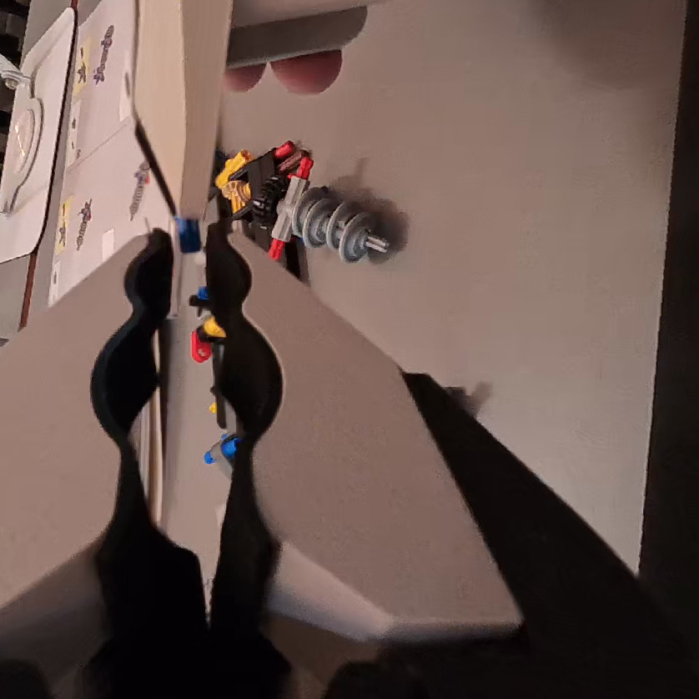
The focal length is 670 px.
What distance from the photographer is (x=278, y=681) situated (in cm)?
16.3

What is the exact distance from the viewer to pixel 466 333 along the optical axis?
21.2cm

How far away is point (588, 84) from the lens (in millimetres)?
195

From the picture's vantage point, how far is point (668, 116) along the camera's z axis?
180mm

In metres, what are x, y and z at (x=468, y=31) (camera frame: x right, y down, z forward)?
(0.036, -0.103, 0.226)

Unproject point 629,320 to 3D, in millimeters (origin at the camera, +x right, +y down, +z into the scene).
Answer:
(64, -8, 181)

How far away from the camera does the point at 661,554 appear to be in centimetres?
15.2

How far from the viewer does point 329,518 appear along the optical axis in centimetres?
7.8

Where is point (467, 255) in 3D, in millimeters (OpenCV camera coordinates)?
(33, -29, 216)

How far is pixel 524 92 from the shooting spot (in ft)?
0.684

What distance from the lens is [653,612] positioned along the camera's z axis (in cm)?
7.6

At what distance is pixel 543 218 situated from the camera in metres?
0.200
